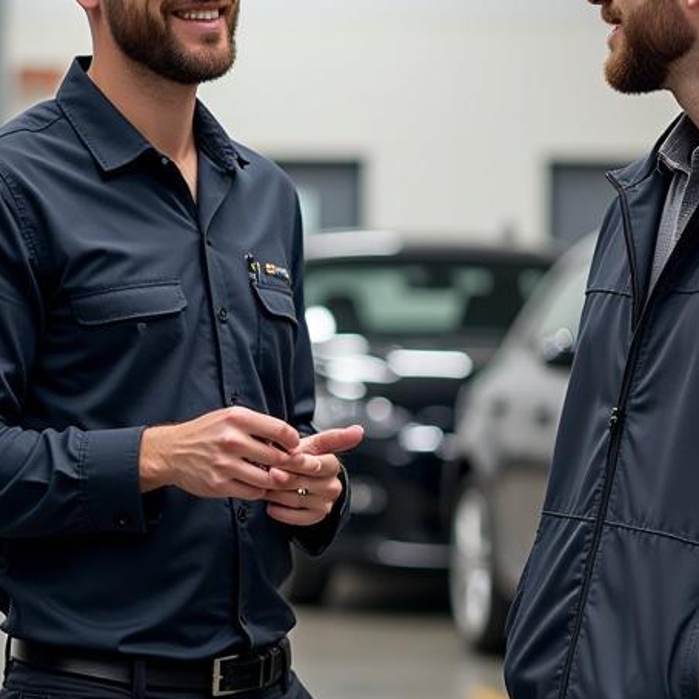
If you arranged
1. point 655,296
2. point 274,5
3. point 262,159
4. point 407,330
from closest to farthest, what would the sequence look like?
point 655,296 < point 262,159 < point 407,330 < point 274,5

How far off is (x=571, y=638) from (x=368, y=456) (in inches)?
276

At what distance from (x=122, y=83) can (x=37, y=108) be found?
0.11 m

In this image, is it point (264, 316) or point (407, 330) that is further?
point (407, 330)

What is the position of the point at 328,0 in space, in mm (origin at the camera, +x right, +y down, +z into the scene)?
(-153, -2576, 17226)

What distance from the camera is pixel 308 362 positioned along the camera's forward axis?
2.90 meters

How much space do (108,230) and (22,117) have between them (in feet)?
0.62

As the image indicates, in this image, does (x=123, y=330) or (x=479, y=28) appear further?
(x=479, y=28)

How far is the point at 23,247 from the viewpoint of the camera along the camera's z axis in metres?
2.62

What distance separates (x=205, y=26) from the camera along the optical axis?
2.71m

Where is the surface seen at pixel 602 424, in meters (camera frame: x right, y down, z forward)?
(0.27, 0.08, 2.48)

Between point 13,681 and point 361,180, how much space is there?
14945 mm

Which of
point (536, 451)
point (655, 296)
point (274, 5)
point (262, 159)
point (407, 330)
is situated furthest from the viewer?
point (274, 5)

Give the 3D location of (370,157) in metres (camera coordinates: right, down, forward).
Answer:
(0.16, -1.43, 17.40)

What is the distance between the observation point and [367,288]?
992cm

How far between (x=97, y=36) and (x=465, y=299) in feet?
24.2

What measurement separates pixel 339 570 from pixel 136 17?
9037 millimetres

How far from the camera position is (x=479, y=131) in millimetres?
17443

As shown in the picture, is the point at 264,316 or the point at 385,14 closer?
the point at 264,316

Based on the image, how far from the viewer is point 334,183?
57.4 ft

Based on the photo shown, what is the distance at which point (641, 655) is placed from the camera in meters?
2.33

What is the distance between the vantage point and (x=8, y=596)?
266 cm

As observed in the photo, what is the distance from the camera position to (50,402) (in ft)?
8.72
